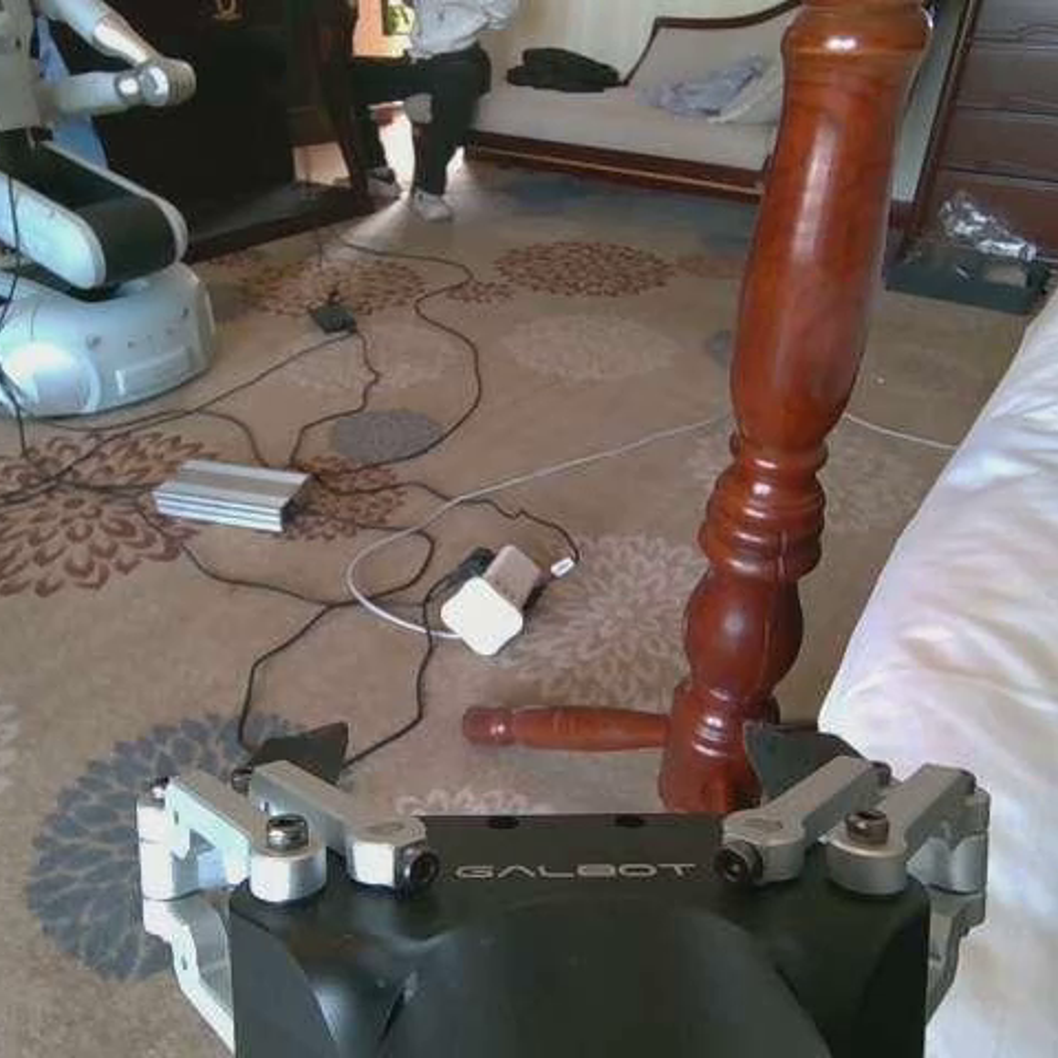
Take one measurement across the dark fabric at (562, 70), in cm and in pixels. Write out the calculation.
True span ≈ 44.4 cm
Endpoints: (510, 70), (616, 70)
Span in pixels = 616 − 510 = 106 px
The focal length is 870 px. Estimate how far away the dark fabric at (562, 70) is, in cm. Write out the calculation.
Distance = focal length × true span ÷ span in pixels = 870 × 44.4 ÷ 106 = 364.4 cm
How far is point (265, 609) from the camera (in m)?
1.371
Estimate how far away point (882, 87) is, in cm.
54.5
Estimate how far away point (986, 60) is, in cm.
257.8
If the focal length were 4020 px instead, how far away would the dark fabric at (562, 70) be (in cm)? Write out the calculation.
Distance = focal length × true span ÷ span in pixels = 4020 × 44.4 ÷ 106 = 1683.8 cm
